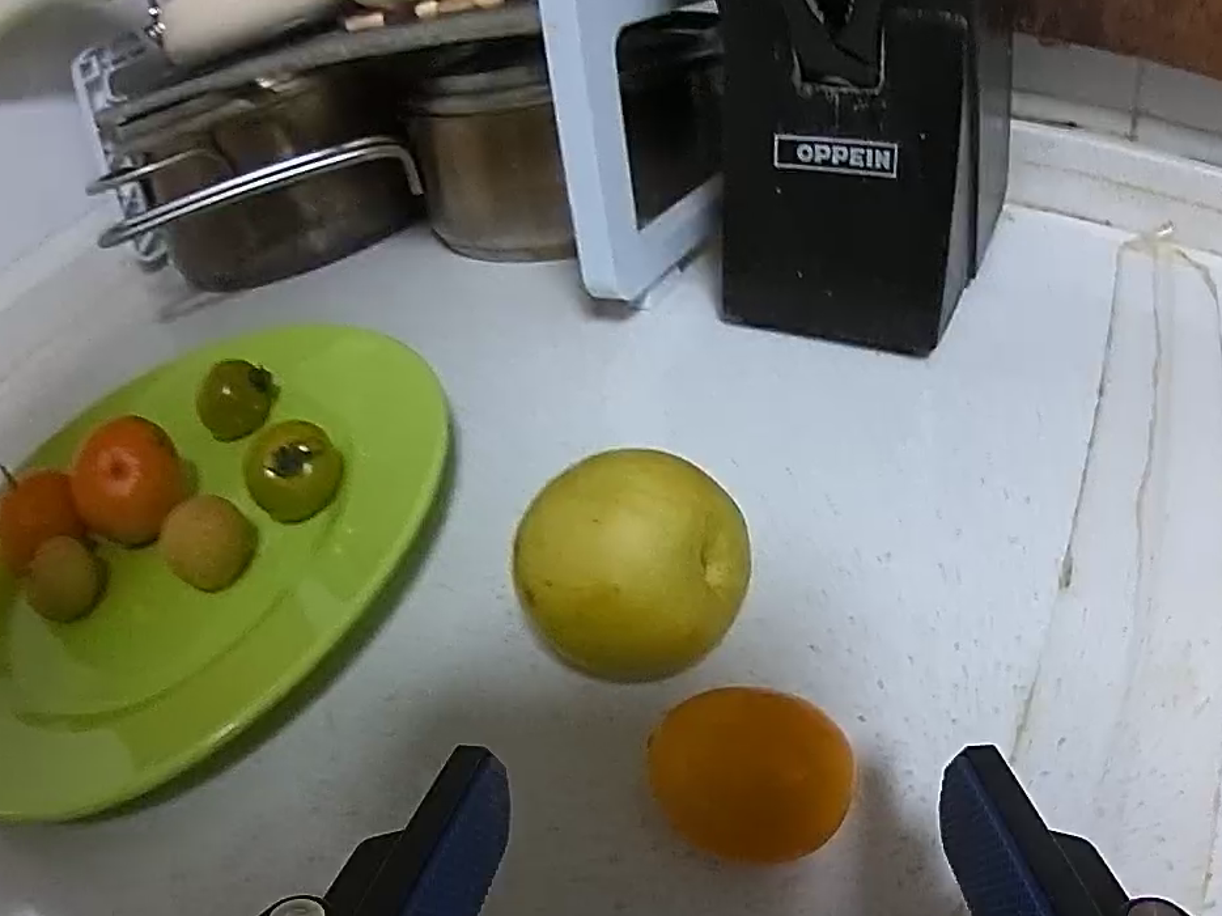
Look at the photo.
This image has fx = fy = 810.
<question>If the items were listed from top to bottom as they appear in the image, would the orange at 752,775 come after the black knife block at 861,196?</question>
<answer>yes</answer>
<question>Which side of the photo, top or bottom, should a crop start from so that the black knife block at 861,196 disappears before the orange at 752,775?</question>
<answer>top</answer>
